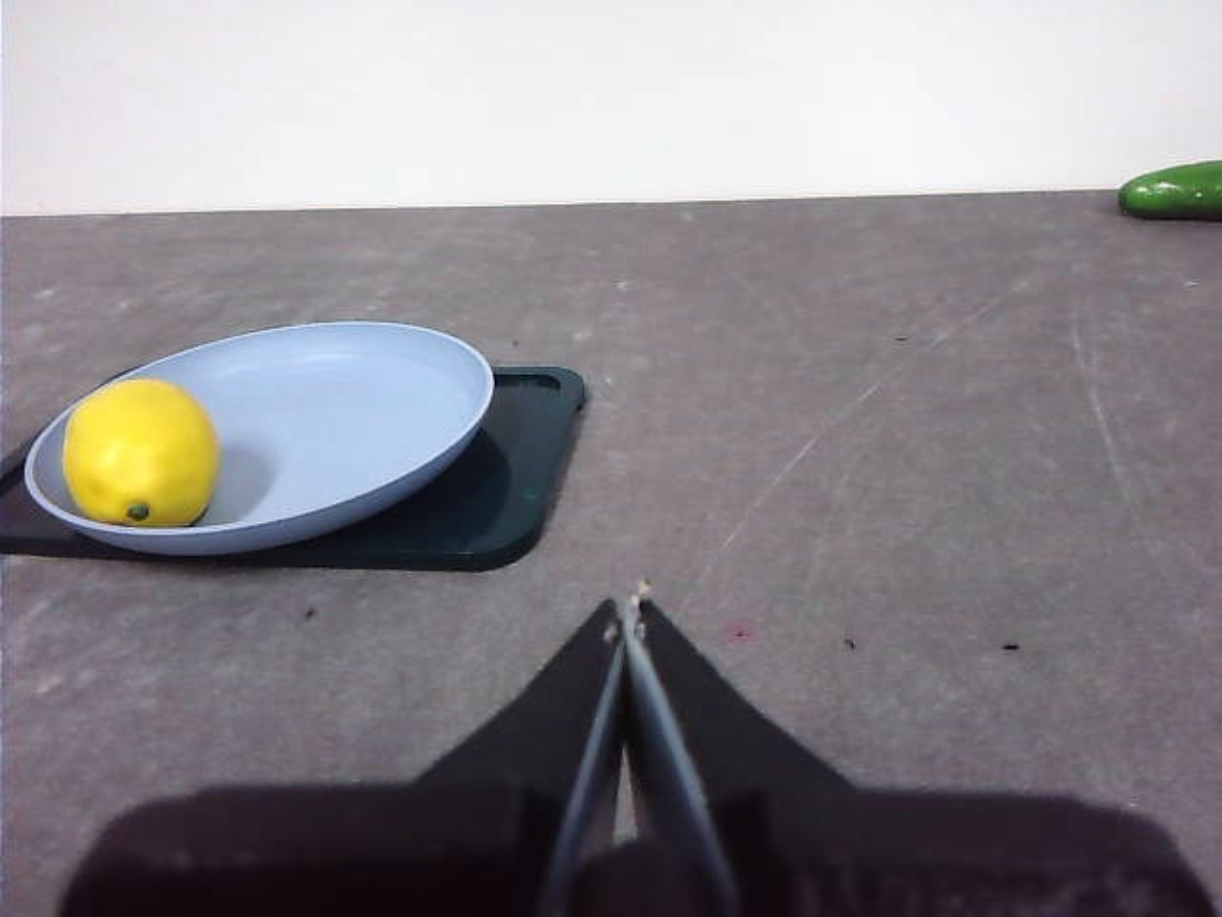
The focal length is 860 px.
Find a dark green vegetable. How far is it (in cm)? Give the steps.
Position in the image: (1180, 191)
Endpoints: (1170, 169), (1170, 218)
Size in pixels = 218 - 169 = 49 px
True size ~ 3.6 cm
Distance from the camera = focal length * true size / size in pixels = 860 * 3.6 / 49 = 63.2 cm
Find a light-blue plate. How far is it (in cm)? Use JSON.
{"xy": [337, 415], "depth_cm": 43.6}
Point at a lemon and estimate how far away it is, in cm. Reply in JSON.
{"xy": [142, 449], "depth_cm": 32.5}
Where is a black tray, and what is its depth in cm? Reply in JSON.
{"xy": [482, 514], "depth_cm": 36.2}
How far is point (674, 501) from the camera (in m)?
0.375
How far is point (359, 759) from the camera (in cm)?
26.7
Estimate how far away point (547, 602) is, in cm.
32.3
